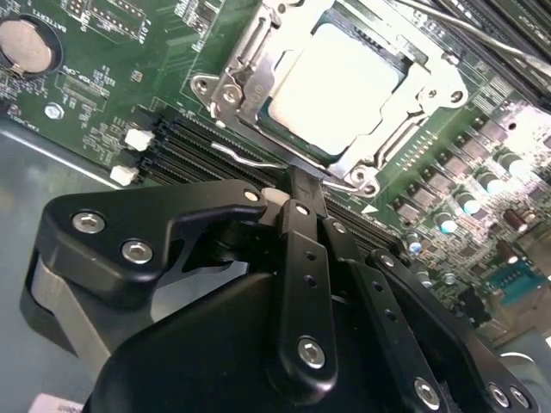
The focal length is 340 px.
**checking depth order, the surface at x=421, y=61 or the surface at x=20, y=212 nearer the camera?**
surface at x=421, y=61

**Could you estimate how far the surface at x=188, y=341 is from the camera in m? Digits only.**
0.062

**Range to the surface at x=534, y=129 in m? Digits only.**
0.155

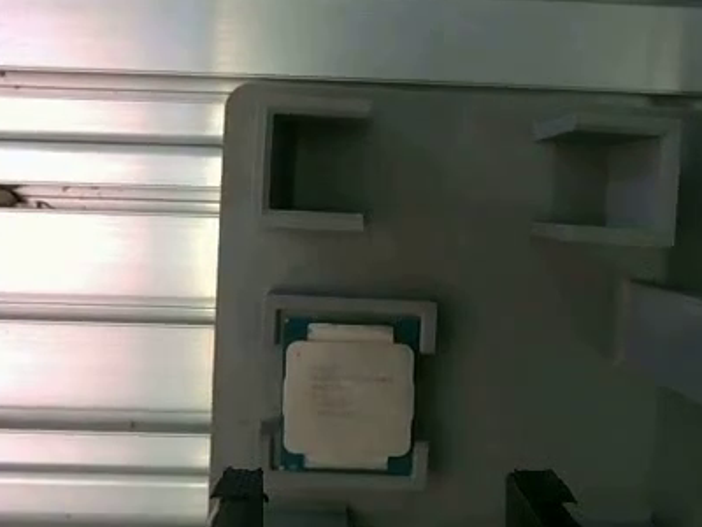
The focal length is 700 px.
**checking depth order, the surface at x=260, y=508 or the surface at x=534, y=90 nearer the camera?**
surface at x=260, y=508

**Could you estimate how far the surface at x=543, y=519 is from the camera in m? Digits only.**
0.120

**Range to the surface at x=444, y=334 in m? Digits only.**
0.248

